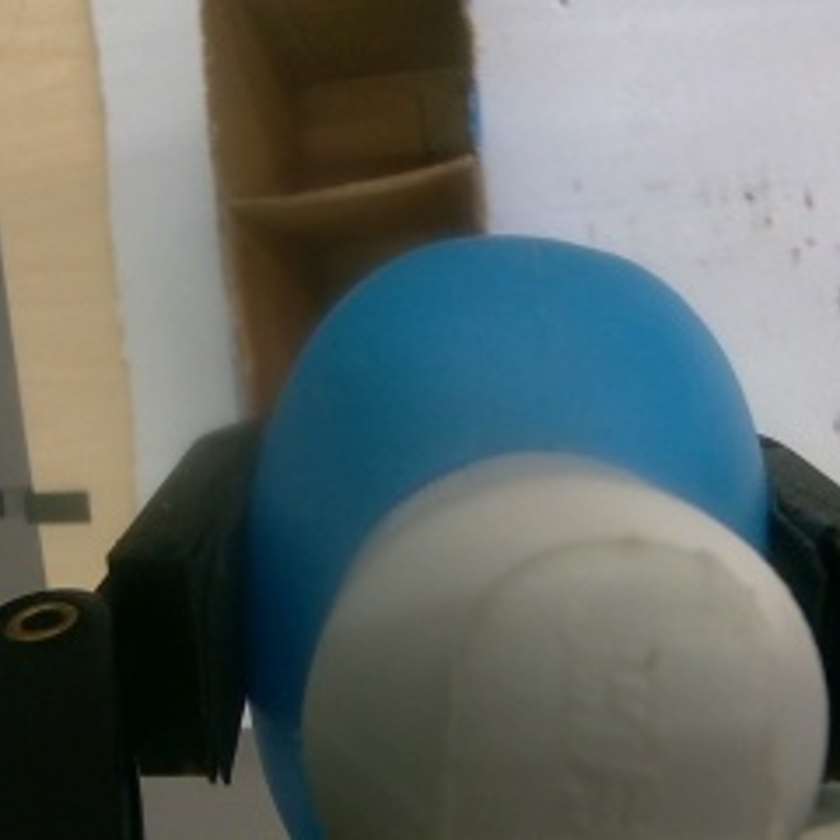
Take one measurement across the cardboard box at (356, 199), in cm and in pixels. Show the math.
Actual span ≈ 9.5 cm
Edge pixels: (221, 207), (476, 192)
Span in pixels = √((476 - 221)² + (207 - 192)²) = 255 px
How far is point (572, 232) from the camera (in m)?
0.431
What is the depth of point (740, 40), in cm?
41.4
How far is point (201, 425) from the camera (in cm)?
47.1
